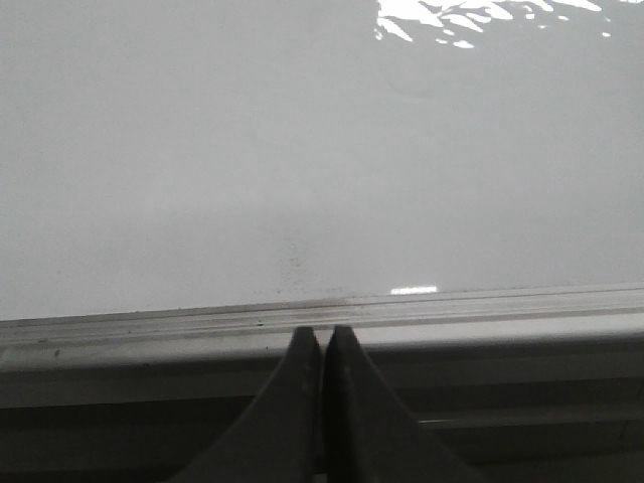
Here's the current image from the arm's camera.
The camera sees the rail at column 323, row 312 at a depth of nineteen centimetres.
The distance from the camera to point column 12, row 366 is nineteen centimetres.
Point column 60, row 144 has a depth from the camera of twenty centimetres.
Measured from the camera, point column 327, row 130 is twenty centimetres away.
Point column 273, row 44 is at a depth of twenty centimetres.
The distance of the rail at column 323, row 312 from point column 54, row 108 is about fourteen centimetres.
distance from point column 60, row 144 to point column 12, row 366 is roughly nine centimetres
